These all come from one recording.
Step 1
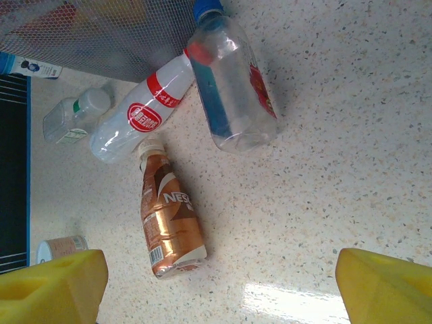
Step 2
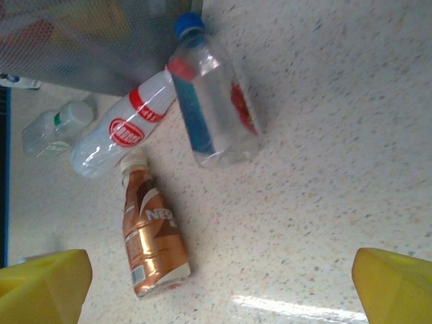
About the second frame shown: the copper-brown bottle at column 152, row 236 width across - 0.054 meters
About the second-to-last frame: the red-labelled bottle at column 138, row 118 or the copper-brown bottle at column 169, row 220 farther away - the red-labelled bottle
